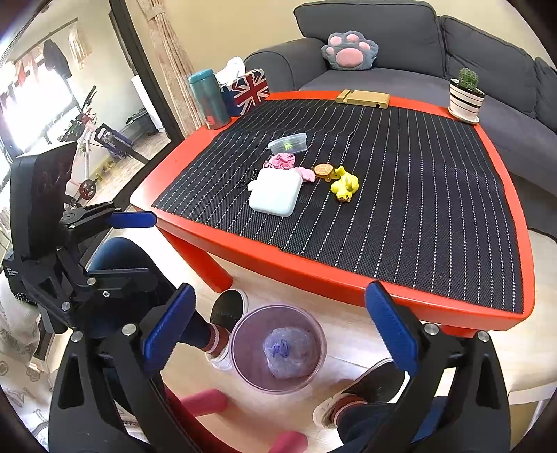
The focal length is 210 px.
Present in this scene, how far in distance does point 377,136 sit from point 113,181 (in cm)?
230.5

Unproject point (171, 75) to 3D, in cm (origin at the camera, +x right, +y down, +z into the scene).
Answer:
(-72.9, -102.6, 106.8)

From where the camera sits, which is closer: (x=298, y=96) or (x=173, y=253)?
(x=298, y=96)

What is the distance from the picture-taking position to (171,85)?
3.718 ft

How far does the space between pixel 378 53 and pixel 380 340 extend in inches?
49.45

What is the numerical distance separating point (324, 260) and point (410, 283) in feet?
0.29

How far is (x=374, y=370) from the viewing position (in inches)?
17.36

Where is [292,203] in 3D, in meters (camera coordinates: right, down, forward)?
(0.017, -0.026, 0.247)

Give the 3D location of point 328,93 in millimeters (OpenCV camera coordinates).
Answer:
(140, -367, 504)

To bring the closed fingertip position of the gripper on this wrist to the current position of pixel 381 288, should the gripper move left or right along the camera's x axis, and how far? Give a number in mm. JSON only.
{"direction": "right", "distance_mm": 51}

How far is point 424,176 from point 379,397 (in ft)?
1.71

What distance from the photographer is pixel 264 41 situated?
3.092 feet

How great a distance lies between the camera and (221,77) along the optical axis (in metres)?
0.49

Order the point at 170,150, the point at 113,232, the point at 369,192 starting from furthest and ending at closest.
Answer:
the point at 170,150 → the point at 113,232 → the point at 369,192

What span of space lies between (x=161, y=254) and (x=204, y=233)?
2.862 feet

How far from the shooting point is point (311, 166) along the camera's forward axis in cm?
31.0

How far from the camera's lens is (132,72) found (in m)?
1.78

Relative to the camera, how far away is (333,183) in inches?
10.82

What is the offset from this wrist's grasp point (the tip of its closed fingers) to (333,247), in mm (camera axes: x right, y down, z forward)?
(56, -14, 86)

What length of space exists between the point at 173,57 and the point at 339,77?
109.2 centimetres

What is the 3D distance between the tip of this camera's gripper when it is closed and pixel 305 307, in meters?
0.57

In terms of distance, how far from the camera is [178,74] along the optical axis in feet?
3.47

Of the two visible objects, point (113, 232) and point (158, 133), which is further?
point (158, 133)

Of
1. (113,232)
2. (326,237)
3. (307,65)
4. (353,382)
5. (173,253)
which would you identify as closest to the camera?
(326,237)

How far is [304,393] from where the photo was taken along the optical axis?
0.48 meters

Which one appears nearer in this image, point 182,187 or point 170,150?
point 182,187

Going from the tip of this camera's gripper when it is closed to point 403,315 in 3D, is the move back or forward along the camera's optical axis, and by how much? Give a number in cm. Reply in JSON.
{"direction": "back", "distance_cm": 5.4}
